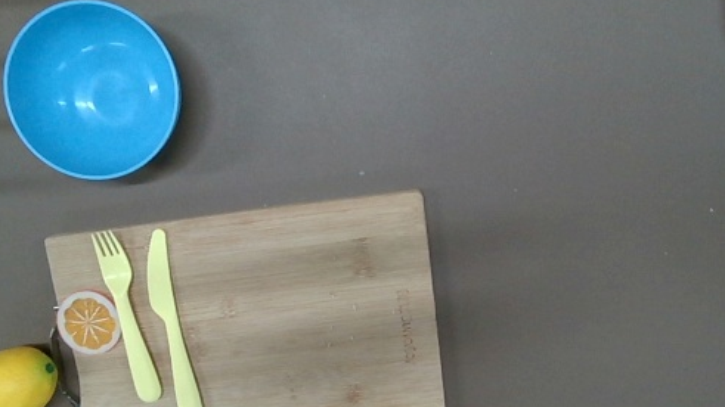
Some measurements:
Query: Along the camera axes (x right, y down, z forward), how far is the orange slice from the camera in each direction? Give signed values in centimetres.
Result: (-22.9, 8.2, 50.2)
